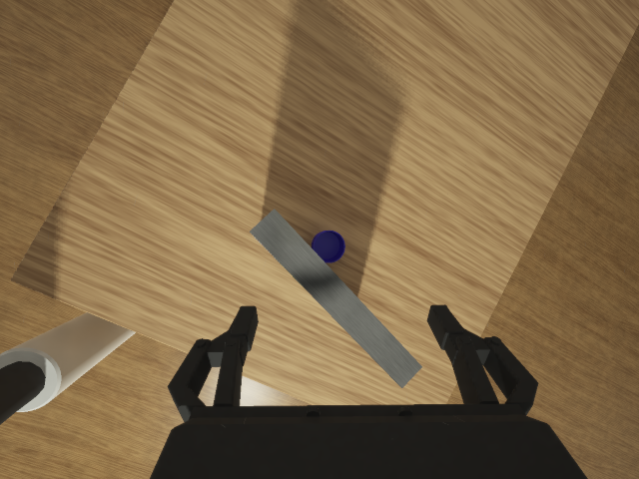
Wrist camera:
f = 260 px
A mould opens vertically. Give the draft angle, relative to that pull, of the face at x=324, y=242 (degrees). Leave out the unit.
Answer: 90
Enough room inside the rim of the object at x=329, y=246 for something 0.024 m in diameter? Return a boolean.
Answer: true
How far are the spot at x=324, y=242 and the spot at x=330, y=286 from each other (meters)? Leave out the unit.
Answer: 0.206
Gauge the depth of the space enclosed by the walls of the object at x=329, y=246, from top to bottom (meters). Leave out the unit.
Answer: 0.025
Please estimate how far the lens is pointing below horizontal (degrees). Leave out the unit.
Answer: 79
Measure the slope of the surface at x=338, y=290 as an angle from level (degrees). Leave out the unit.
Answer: 0
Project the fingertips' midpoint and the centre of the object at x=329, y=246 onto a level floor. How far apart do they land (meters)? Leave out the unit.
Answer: 0.051
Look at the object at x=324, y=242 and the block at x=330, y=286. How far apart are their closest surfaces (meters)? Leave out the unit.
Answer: 0.005
